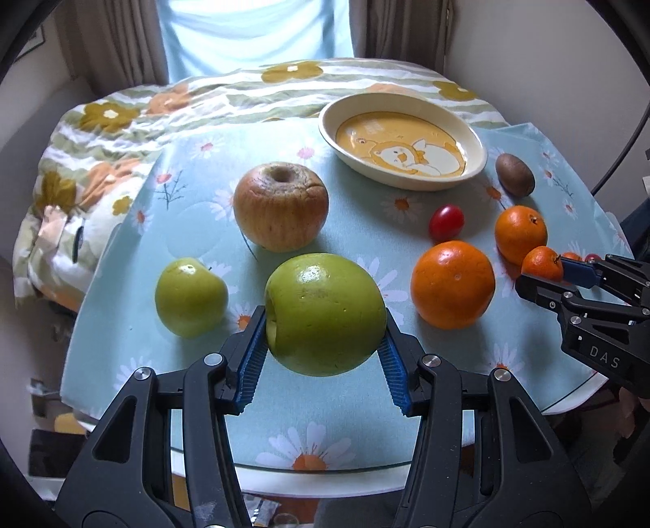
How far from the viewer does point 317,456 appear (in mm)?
118

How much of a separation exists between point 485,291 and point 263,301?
157 millimetres

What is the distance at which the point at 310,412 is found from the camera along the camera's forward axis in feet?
0.453

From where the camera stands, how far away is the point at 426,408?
6.3 centimetres

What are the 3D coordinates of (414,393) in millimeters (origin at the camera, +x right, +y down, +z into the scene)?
(29, 46, 66)

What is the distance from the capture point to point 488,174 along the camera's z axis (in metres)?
0.259

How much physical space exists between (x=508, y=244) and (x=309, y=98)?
77.6 centimetres

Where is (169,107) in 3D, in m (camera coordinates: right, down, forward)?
(-0.671, -0.614, 0.811)

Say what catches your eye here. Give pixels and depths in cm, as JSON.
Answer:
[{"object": "large green apple", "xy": [325, 313], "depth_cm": 9.1}, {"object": "wrinkled red-yellow apple", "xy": [281, 206], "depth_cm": 15.7}, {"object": "small green apple", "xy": [190, 297], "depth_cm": 13.8}, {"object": "flowered quilt", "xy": [122, 134], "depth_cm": 68.6}]

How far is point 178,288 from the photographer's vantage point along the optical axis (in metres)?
0.138

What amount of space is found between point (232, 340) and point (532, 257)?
0.646 ft

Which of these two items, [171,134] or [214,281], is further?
[171,134]

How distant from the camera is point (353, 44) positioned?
1108 millimetres

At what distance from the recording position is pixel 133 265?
0.655 feet

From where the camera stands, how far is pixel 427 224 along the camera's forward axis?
0.715 ft

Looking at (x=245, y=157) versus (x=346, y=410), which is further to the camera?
(x=245, y=157)

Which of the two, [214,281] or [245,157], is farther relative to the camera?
[245,157]

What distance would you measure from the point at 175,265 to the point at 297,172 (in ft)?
0.359
